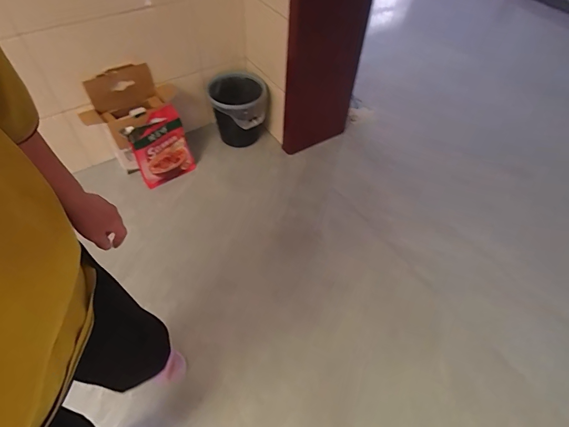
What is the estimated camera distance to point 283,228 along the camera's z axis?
4.696 feet

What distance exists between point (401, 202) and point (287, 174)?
1.727ft

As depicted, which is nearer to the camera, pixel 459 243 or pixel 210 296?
pixel 210 296

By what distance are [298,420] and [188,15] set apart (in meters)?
1.600

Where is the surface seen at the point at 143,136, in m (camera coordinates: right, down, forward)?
(-0.538, -0.292, 1.325)

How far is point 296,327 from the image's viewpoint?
114.2 centimetres

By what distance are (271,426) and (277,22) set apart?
1375mm

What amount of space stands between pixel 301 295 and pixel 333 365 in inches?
9.72

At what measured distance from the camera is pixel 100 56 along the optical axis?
4.223 feet

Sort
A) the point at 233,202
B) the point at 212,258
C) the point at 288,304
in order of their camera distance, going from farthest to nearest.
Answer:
1. the point at 233,202
2. the point at 212,258
3. the point at 288,304

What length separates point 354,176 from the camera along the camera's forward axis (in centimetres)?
158.2

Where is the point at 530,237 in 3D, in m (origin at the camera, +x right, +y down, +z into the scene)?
(1.004, 0.098, 1.417)

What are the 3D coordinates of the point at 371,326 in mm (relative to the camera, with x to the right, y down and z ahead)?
(283, 371, 1138)

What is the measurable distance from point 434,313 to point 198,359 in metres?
0.783

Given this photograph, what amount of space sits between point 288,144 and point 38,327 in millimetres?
1513

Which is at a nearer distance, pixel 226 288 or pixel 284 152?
pixel 226 288

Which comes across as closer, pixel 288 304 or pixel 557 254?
pixel 288 304

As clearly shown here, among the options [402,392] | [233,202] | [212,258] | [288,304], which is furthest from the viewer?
[233,202]

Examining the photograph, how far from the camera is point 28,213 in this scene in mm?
239

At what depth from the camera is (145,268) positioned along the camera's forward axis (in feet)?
4.098

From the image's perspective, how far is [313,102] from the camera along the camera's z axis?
1.531m

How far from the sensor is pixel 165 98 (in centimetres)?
160.6

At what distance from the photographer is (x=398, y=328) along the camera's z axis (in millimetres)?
1123
